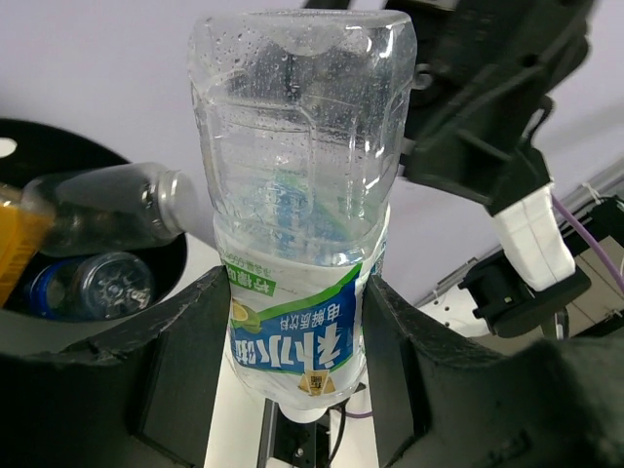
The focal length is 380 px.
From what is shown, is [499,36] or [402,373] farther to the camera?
[499,36]

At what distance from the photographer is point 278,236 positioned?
0.409ft

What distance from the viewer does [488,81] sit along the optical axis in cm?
16.2

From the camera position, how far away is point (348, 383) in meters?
0.166

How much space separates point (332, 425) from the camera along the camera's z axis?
66.2cm

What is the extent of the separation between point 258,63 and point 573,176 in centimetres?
74.5

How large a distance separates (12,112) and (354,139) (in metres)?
0.777

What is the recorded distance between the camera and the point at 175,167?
0.702 metres

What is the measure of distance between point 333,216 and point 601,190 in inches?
29.50

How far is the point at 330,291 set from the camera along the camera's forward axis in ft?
0.431

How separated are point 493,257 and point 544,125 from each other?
28.4cm

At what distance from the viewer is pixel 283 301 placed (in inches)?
5.29

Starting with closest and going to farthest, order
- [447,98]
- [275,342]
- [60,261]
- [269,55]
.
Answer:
[269,55], [275,342], [447,98], [60,261]

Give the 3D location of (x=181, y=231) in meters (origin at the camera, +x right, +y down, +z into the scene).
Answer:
(-0.111, -0.005, 0.325)

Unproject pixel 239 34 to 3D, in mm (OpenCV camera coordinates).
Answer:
(-20, -55, 103)

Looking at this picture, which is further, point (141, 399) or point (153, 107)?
point (153, 107)

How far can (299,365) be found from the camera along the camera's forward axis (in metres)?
0.152

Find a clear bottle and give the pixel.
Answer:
[97, 207]
